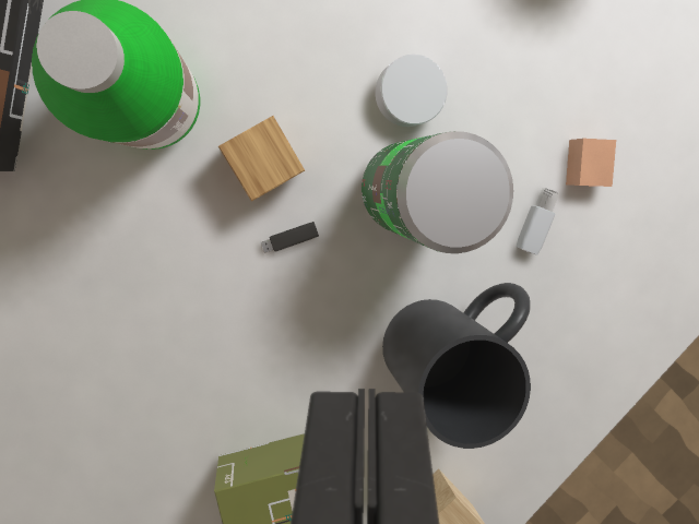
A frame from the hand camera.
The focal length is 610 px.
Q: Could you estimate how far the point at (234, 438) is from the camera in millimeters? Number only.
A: 453
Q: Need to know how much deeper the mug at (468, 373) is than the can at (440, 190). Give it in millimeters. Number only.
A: 130
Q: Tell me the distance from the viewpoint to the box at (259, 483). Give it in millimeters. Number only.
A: 405
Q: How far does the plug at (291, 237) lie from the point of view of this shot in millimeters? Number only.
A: 431
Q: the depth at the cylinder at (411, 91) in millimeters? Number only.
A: 414
